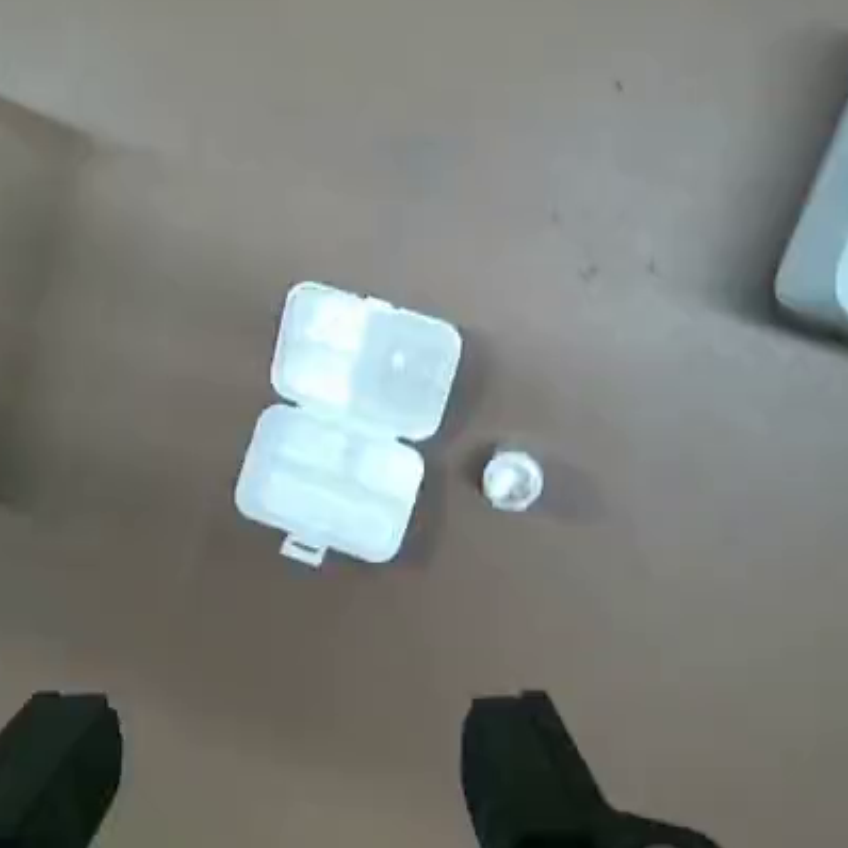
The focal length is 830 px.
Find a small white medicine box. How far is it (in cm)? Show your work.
Pixel: (365, 369)
Edge pixels: (310, 562), (380, 301)
Apparent size = sqrt((380 - 310)^2 + (562 - 301)^2) = 270 px
Real size ≈ 16.4 cm
Depth = focal length * real size / apparent size = 830 * 16.4 / 270 = 50.4 cm
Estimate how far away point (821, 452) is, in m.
0.468
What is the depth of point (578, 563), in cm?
51.0
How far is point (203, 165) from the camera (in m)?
0.517
